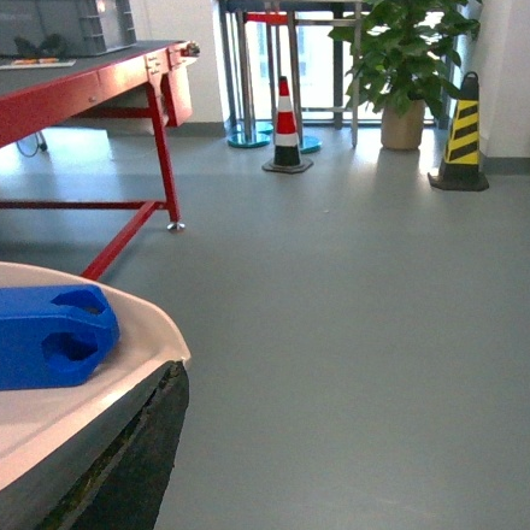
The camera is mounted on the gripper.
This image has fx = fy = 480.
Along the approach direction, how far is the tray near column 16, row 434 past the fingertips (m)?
Approximately 0.083 metres.
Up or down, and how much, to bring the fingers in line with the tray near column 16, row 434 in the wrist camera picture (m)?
Around 0.116 metres down, I think.
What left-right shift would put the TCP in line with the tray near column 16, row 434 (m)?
0.167 metres to the left, more or less.
